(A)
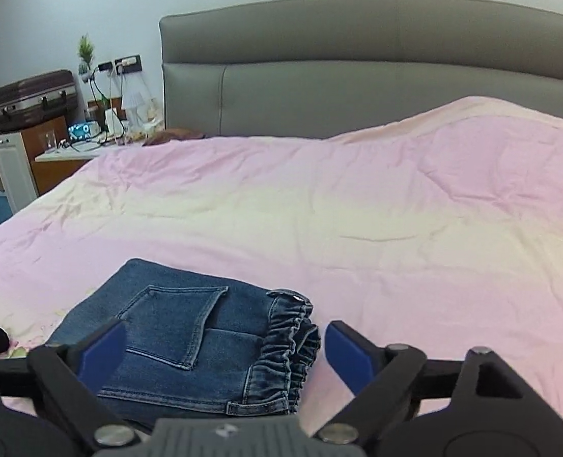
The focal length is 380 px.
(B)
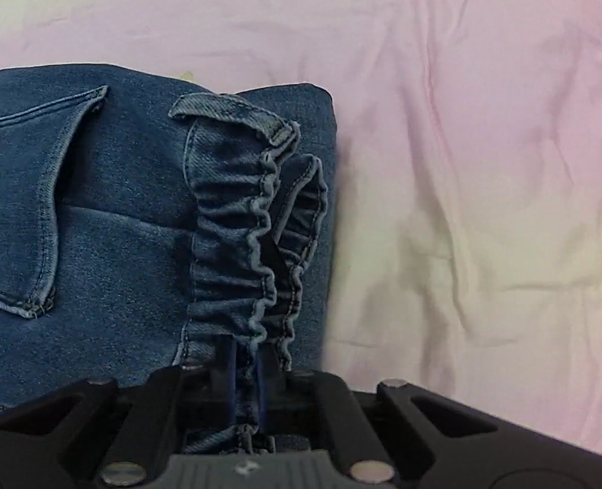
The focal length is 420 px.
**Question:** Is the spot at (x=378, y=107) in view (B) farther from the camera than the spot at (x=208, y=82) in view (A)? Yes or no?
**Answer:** No

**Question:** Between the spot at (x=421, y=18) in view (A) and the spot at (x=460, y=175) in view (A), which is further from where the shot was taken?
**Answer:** The spot at (x=421, y=18) in view (A)

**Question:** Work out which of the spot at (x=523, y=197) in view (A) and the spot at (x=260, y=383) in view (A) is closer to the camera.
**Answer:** The spot at (x=260, y=383) in view (A)

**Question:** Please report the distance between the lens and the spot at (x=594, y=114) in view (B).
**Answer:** 24.1 cm

